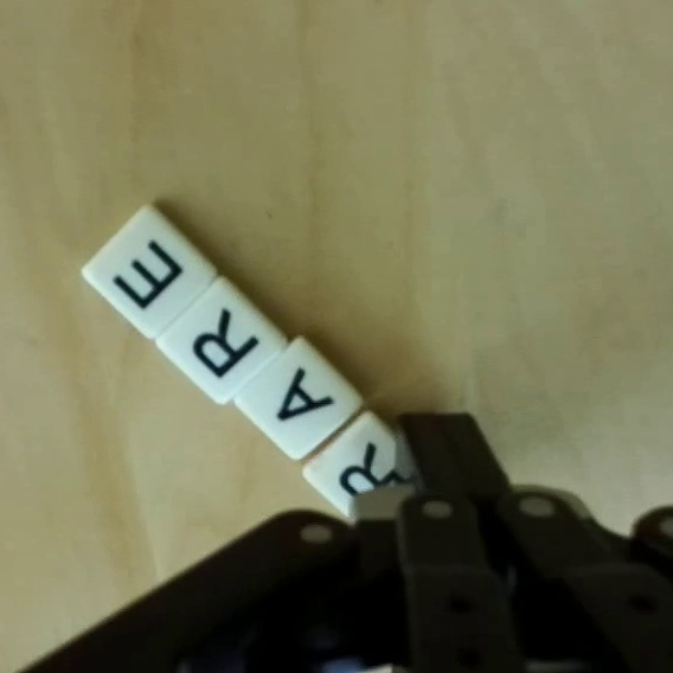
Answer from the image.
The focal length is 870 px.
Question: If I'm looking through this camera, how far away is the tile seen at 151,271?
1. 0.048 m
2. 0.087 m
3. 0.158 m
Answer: 3

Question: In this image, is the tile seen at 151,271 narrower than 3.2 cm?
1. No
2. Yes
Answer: 2

